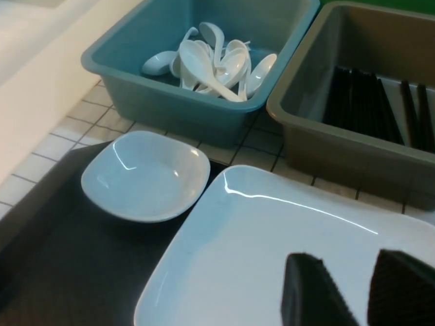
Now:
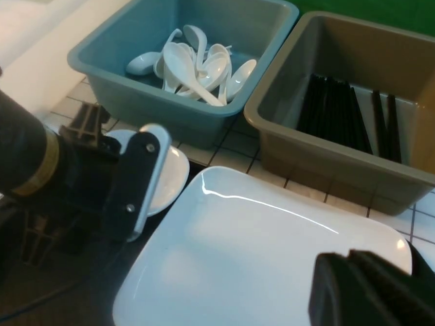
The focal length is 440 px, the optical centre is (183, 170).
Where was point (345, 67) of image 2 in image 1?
[371, 58]
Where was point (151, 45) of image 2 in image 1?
[167, 44]
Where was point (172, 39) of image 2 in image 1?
[189, 37]
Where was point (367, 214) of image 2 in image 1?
[403, 211]
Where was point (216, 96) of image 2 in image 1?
[236, 92]
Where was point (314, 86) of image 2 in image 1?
[339, 79]
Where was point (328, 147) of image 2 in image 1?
[359, 140]
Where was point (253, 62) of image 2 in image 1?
[273, 56]
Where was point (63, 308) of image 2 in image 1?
[83, 318]
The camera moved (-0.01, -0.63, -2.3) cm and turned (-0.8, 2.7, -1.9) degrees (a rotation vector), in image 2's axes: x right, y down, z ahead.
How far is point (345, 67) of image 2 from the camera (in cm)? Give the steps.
Match in image 1: (371, 58)
Lens distortion: small
Without the rotation = (371, 58) rotated by (0.8, -2.7, 1.9) degrees = (351, 59)
Parallax in y = 59 - 67 = -8 px, too small to triangulate
Estimated depth ≈ 69.5 cm
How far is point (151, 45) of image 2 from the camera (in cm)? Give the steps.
Match in image 1: (167, 44)
Lens distortion: small
Without the rotation = (167, 44) rotated by (0.8, -2.7, 1.9) degrees = (150, 36)
Parallax in y = 36 - 45 = -9 px, too small to triangulate
Estimated depth ≈ 70.6 cm
